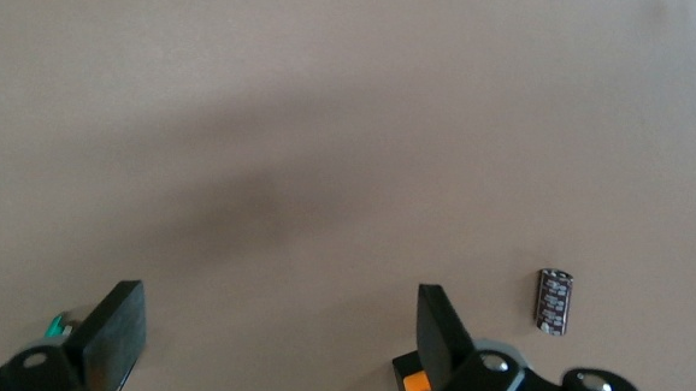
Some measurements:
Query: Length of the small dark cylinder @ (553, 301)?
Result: around 6.6 centimetres
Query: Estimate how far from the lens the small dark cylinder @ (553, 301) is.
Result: around 48.3 centimetres
